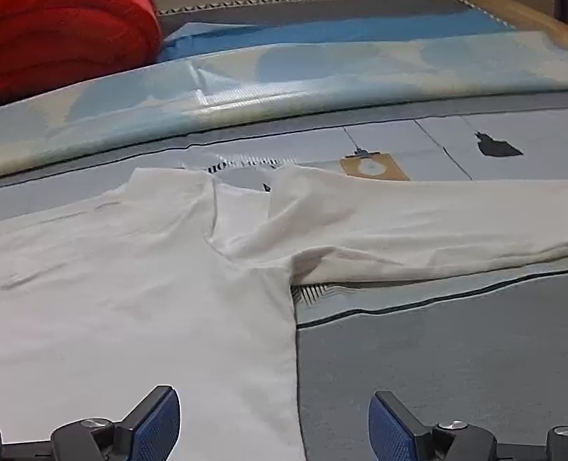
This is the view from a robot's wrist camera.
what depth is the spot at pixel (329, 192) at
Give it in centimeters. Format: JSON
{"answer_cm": 49.7}
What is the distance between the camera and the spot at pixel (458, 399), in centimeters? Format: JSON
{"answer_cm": 30.8}
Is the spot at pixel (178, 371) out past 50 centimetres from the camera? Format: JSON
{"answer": false}
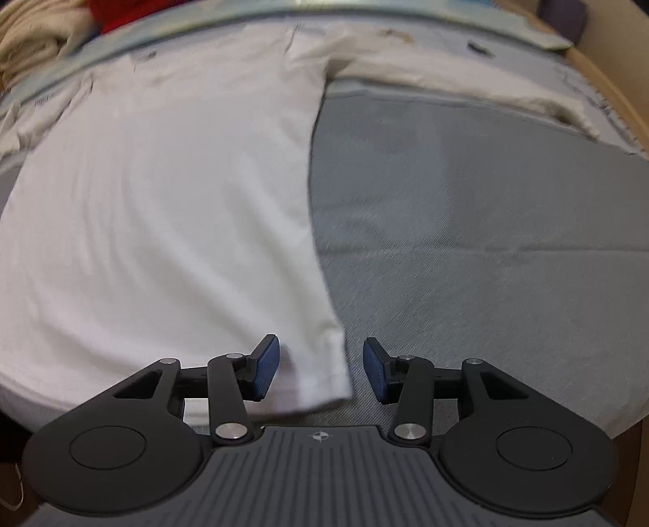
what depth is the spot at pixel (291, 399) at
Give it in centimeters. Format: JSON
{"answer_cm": 15.4}
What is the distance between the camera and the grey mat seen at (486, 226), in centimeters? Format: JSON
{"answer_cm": 20.4}
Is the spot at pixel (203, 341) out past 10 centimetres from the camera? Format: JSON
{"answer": true}
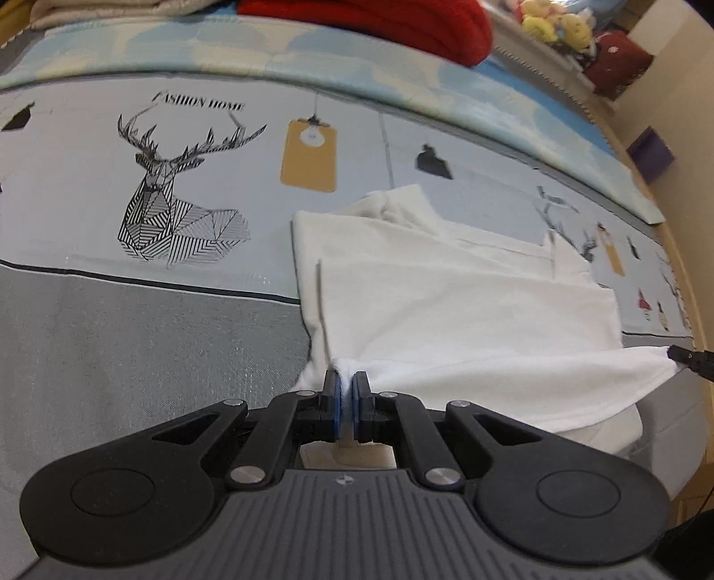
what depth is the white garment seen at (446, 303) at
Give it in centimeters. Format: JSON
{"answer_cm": 28.5}
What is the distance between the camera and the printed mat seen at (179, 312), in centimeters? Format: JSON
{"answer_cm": 23.7}
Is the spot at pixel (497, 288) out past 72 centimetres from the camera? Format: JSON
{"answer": false}
